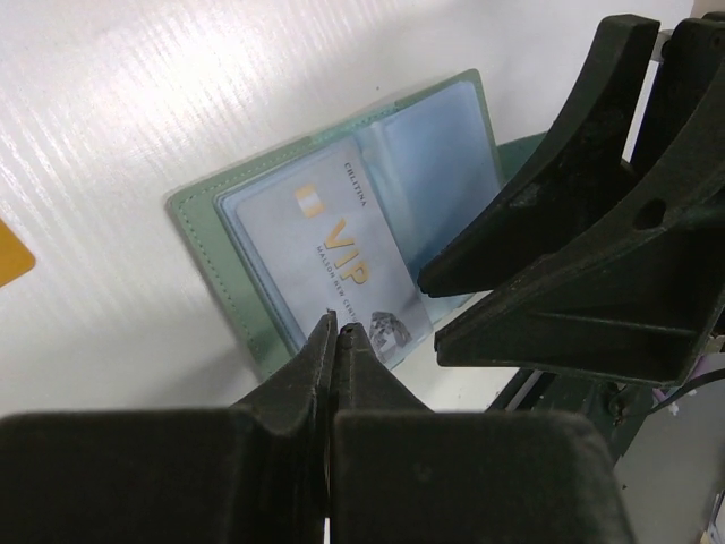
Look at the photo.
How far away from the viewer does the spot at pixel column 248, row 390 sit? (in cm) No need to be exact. 17 cm.
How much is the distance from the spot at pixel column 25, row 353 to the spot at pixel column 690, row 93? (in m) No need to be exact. 0.21 m.
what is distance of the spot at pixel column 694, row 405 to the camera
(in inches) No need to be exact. 18 in.
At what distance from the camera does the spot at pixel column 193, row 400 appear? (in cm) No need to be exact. 15 cm.
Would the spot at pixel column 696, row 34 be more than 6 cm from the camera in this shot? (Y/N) Y.
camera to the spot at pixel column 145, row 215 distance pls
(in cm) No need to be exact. 14 cm.
